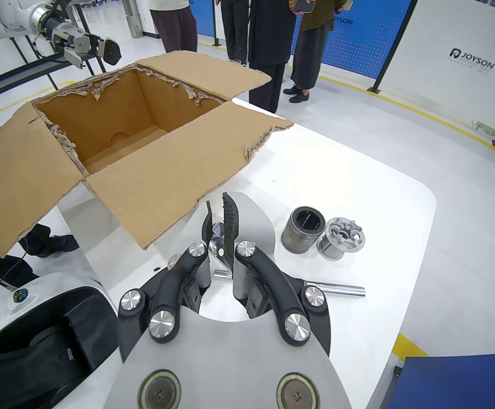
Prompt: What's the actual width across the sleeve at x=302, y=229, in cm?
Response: 4.9 cm

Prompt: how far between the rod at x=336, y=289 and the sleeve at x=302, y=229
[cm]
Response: 10.6 cm

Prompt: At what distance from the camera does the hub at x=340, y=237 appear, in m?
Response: 0.260 m

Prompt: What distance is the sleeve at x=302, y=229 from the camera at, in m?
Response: 0.256 m

